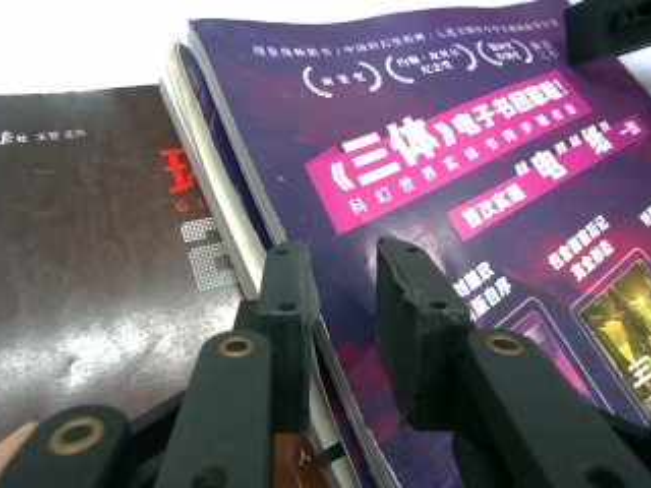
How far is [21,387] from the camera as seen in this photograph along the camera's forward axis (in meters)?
0.097

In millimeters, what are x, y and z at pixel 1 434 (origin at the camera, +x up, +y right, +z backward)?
(-41, -70, -92)

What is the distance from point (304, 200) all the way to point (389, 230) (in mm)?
22

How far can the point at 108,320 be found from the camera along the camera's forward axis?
0.108 meters

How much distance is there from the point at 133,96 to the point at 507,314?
0.424 feet

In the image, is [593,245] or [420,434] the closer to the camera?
[420,434]

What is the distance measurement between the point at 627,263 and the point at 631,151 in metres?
0.059

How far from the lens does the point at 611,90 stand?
187mm

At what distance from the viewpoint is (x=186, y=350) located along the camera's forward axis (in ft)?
0.359

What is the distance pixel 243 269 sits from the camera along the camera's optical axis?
10.4cm

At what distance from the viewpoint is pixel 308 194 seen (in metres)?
0.102

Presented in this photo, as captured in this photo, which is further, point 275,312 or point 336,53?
point 336,53

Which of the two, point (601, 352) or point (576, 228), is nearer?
point (601, 352)

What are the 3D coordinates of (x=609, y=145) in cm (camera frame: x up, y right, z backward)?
(3.7, 10.6, -16.9)

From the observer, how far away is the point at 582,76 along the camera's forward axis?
18.6cm

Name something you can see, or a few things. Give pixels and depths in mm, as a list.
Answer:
- purple magazine [505,204]: 130 mm
- dark magazine [49,283]: 108 mm

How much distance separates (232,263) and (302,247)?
3.3 centimetres

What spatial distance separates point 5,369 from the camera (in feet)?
0.319
